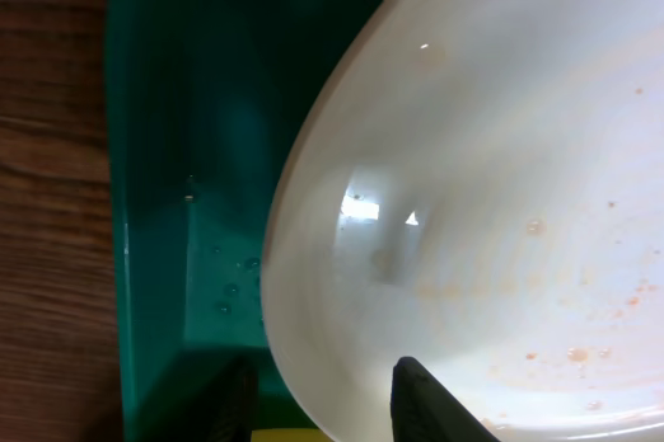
Can you tell me the distance from the gripper's fingers to the white plate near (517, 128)?
A) 7.2cm
B) 1.8cm
C) 3.6cm
A) 7.2cm
tool tip to the turquoise tray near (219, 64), in tool frame
A) 2.4cm to the right / 6.5cm down / 3.3cm forward
B) 2.4cm to the right / 6.5cm up / 3.3cm forward
C) 2.4cm to the left / 6.5cm down / 3.3cm forward
D) 2.4cm to the left / 6.5cm up / 3.3cm forward
D) 2.4cm to the left / 6.5cm up / 3.3cm forward
